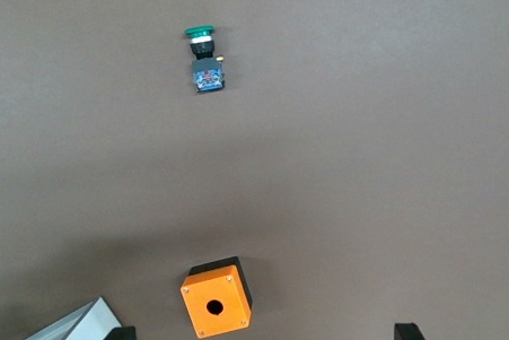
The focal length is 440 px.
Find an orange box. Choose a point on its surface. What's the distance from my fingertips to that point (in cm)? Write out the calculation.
Where the fingertips would meet: at (266, 332), depth ~ 16.4 cm
Orange box: at (216, 295), depth ~ 57.0 cm
Ahead = object depth - fingertip depth = 57.0 - 16.4 = 40.6 cm
Right of the fingertips ~ -9.2 cm
Down from the fingertips ~ 9.9 cm
Straight-line distance = sqrt(ahead**2 + right**2 + down**2) = sqrt(40.6**2 + (-9.2)**2 + 9.9**2) = 42.8 cm
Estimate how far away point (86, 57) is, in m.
0.565
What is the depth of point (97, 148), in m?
0.591
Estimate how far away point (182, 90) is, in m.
0.575
